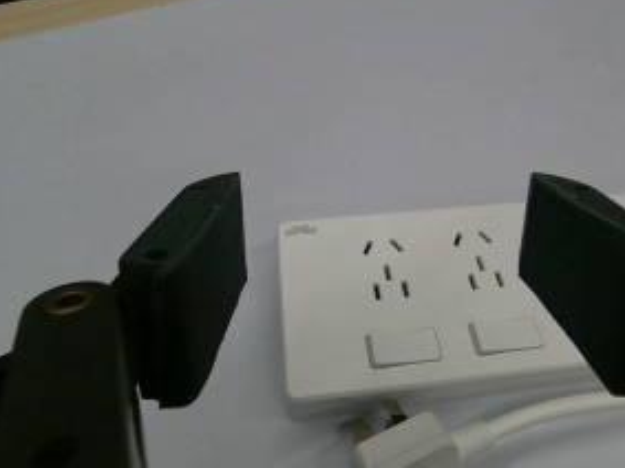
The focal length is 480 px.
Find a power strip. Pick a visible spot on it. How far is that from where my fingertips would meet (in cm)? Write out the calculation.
Where the fingertips would meet: pixel (396, 211), depth ≈ 11.2 cm
Power strip: pixel (416, 323), depth ≈ 20.5 cm
Forward = object depth - fingertip depth = 20.5 - 11.2 = 9.3 cm
Right of the fingertips ≈ 1.7 cm
Down from the fingertips ≈ 4.9 cm
Total distance = sqrt(forward^2 + right^2 + down^2) = sqrt(9.3^2 + 1.7^2 + 4.9^2) = 10.6 cm
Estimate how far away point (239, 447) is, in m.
0.197
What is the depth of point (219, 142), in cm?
30.4
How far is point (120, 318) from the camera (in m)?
0.068
